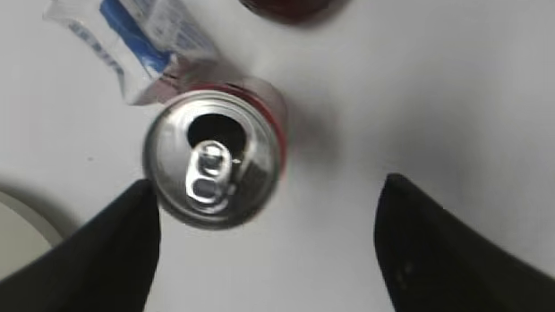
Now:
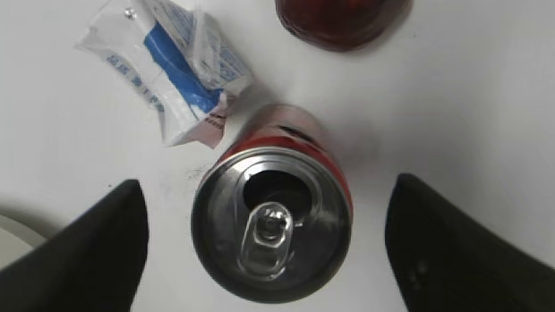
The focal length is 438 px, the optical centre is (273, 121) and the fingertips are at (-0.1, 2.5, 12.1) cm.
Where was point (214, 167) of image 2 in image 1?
[160, 110]
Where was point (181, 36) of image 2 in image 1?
[139, 8]
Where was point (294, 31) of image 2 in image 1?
[249, 6]
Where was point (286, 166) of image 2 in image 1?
[225, 110]
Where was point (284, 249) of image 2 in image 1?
[223, 182]
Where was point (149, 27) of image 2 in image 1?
out of view
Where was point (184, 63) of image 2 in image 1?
[136, 27]
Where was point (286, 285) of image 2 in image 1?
[228, 217]
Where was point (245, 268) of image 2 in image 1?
[190, 198]
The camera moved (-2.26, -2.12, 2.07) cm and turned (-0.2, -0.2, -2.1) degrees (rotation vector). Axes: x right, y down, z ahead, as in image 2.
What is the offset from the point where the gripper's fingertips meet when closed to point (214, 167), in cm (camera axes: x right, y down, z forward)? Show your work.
In image 1: (160, 110)
Lens distortion: small
Corrected for the turn = (160, 110) rotated by (0.2, 0.2, 2.1) degrees = (162, 104)
Disparity in y = 104 − 167 = -63 px
Pixels from centre = 104 − 121 = -17 px
Depth = (focal length × move down − pixels from centre × move ahead) ÷ disparity = (438 × (-2.12) − (-17) × 2.07) ÷ (-63) = (-928.56 − (-35.19)) ÷ (-63) = -893.37 ÷ (-63) = 14.2 cm
Right of the camera = (x − centre x) × depth ÷ focal length = (214 − 273) × 14.2 ÷ 438 = -1.9 cm
Down from the camera = (y − centre y) × depth ÷ focal length = (167 − 121) × 14.2 ÷ 438 = 1.5 cm
From the fingertips = (right, down, depth) − fingertips = (-1.9, 1.5, 14.2) − (-0.1, 2.5, 12.1) = (-1.8, -1.0, 2.1) cm
Between the fingers? no
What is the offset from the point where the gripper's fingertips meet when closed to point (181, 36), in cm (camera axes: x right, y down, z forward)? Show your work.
In image 1: (139, 8)
Lens distortion: small
Corrected for the turn = (139, 8) rotated by (0.2, 0.2, 2.1) degrees = (145, 2)
Disparity in x = 145 − 181 = -36 px
Pixels from centre = 145 − 273 = -128 px
Depth = (focal length × move right − pixels from centre × move ahead) ÷ disparity = (438 × (-2.26) − (-128) × 2.07) ÷ (-36) = (-989.88 − (-264.96)) ÷ (-36) = -724.92 ÷ (-36) = 20.1 cm
Right of the camera = (x − centre x) × depth ÷ focal length = (181 − 273) × 20.1 ÷ 438 = -4.2 cm
Down from the camera = (y − centre y) × depth ÷ focal length = (36 − 121) × 20.1 ÷ 438 = -3.9 cm
From the fingertips = (right, down, depth) − fingertips = (-4.2, -3.9, 20.1) − (-0.1, 2.5, 12.1) = (-4.1, -6.4, 8.0) cm
Between the fingers? no
